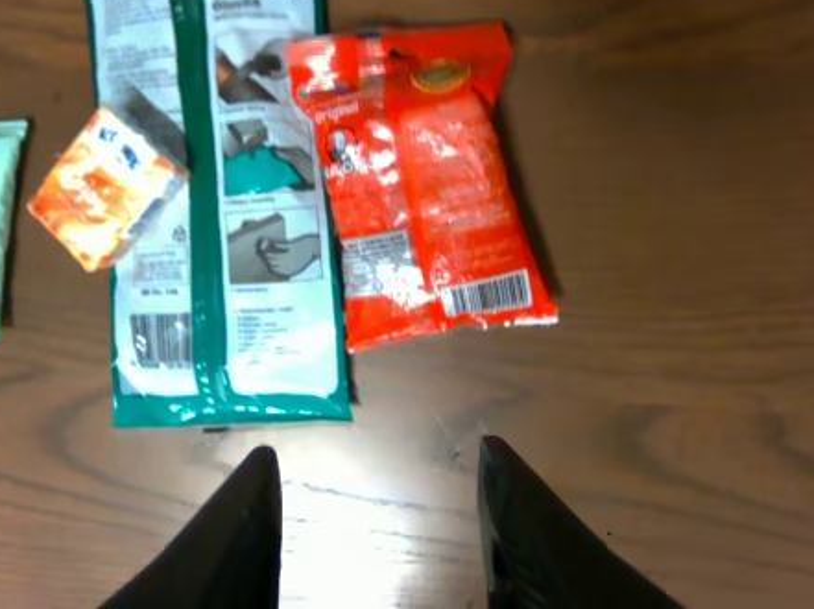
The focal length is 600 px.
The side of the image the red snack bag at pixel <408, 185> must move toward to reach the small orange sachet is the left.
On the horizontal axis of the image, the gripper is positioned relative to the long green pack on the right.
